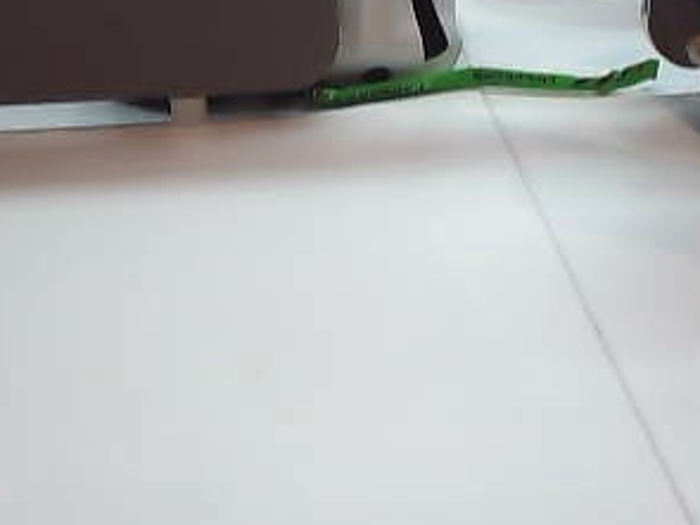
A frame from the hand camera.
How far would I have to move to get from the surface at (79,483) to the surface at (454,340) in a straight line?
About 16.7 centimetres.
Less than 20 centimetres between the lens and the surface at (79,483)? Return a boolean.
False
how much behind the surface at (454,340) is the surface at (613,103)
About 26.5 centimetres.
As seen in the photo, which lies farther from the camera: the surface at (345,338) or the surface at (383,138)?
The surface at (383,138).
